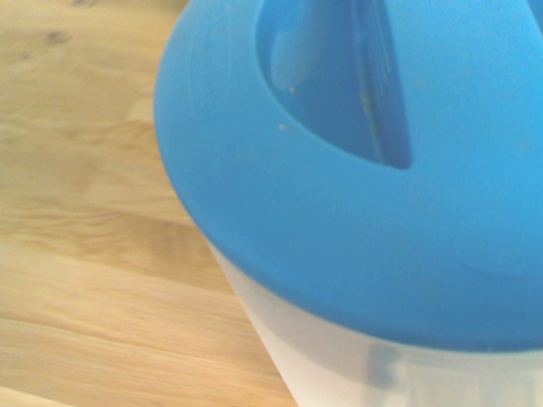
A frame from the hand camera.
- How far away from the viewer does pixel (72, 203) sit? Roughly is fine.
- It's roughly 42 cm from the lens.
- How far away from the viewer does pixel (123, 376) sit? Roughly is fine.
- It's roughly 35 cm from the lens.
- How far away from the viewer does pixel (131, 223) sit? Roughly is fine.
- It's roughly 41 cm from the lens.
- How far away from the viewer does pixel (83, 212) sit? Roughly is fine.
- It's roughly 42 cm from the lens.
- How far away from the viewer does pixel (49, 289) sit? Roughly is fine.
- It's roughly 38 cm from the lens.
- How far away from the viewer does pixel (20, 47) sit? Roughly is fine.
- It's roughly 53 cm from the lens.
